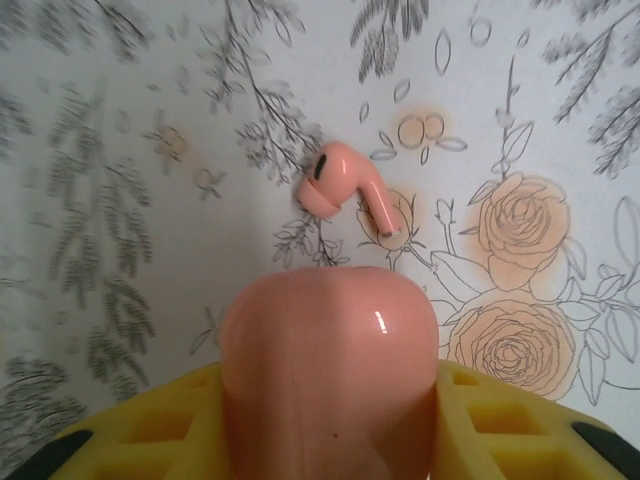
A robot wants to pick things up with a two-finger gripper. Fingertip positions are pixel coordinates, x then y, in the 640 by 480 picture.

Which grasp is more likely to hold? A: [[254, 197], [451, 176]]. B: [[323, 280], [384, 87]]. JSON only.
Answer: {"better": "B", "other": "slips"}

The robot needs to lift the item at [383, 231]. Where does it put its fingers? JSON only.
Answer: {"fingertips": [[318, 290], [384, 73]]}

